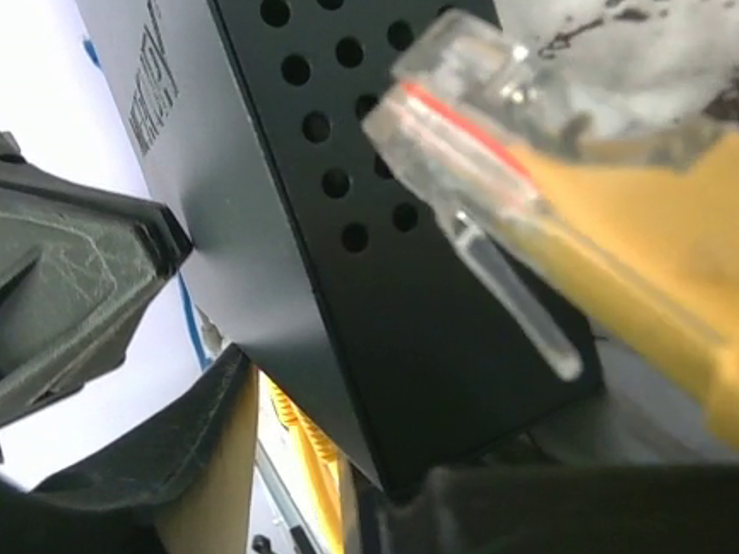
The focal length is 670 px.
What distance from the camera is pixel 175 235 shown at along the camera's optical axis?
137 millimetres

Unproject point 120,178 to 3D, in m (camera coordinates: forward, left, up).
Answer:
(0.609, 0.232, 0.092)

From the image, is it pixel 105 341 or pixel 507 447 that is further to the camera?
pixel 105 341

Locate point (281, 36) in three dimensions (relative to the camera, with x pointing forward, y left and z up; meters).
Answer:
(0.062, 0.008, 0.023)

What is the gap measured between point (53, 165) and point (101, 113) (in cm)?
6.3

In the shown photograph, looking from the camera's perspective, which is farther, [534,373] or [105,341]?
[105,341]

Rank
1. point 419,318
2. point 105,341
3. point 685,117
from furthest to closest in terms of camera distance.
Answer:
point 105,341, point 419,318, point 685,117

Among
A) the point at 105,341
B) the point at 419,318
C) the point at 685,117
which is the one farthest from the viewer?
the point at 105,341

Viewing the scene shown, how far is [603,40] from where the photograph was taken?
0.169ft

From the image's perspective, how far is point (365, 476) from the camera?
72 mm

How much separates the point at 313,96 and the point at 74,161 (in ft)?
1.957

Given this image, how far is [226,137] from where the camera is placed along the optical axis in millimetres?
76

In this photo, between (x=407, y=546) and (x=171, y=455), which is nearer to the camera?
(x=407, y=546)

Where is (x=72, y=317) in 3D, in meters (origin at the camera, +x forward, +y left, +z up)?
(0.149, 0.068, -0.009)

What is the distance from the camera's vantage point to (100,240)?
13.9 centimetres

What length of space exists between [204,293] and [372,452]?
9.2cm

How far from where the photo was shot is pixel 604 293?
5.2 cm

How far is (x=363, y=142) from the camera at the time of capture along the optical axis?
65mm

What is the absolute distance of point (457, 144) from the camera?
61 millimetres

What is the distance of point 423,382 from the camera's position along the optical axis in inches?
2.73

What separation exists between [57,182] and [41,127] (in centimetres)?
47.9

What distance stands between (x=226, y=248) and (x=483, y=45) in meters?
0.055

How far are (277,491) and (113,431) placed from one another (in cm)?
19.7
